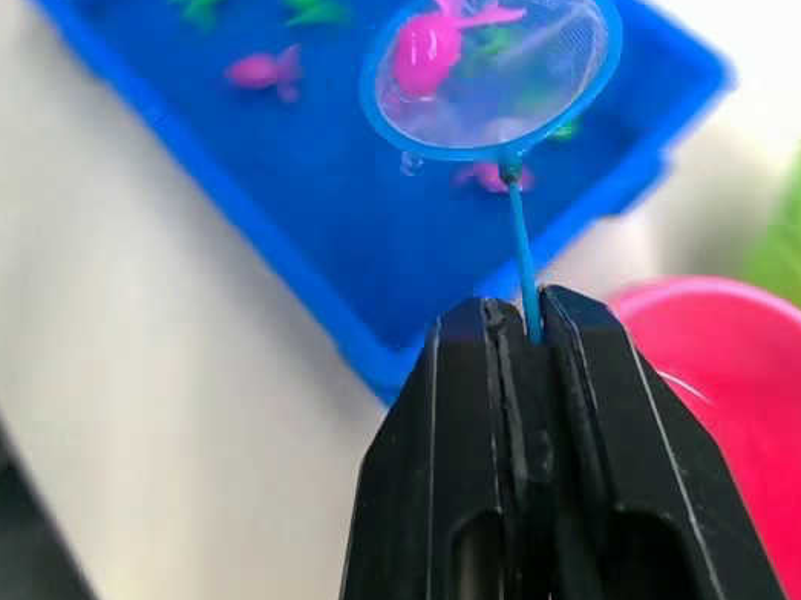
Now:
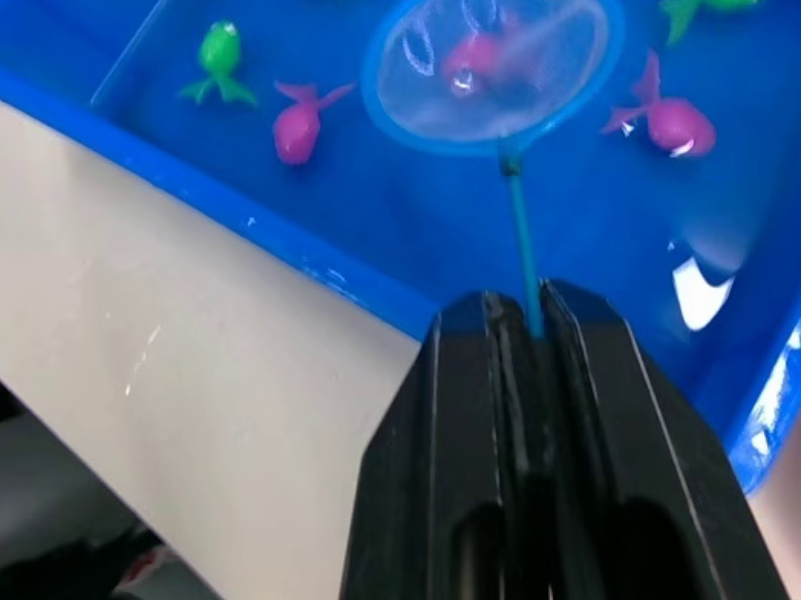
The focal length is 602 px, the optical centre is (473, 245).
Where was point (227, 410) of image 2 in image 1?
[65, 265]
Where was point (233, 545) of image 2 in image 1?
[20, 374]
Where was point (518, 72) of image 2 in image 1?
moved
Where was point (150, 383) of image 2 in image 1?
[4, 223]
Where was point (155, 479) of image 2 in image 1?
out of view
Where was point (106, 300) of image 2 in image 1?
out of view
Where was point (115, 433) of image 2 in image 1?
out of view
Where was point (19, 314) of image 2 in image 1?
out of view
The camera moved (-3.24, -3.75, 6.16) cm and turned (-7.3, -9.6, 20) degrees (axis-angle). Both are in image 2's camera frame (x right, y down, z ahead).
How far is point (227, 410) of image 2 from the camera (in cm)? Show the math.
In image 1: (65, 265)
Lens distortion: small
Without the rotation = (65, 265) rotated by (7.3, 9.6, -20) degrees = (215, 300)
Shift in y = 300 - 410 = -110 px
Pixels from centre = 300 - 245 = 55 px
Depth = (focal length * move down - pixels from centre * move ahead) / shift = (602 * (-3.75) - 55 * 6.16) / (-110) = (-2257.5 - 338.8) / (-110) = -2596.3 / (-110) = 23.6 cm
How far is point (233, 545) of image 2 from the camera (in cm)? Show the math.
In image 1: (20, 374)
Lens distortion: too large to triangulate
Estimated depth: about 22.3 cm
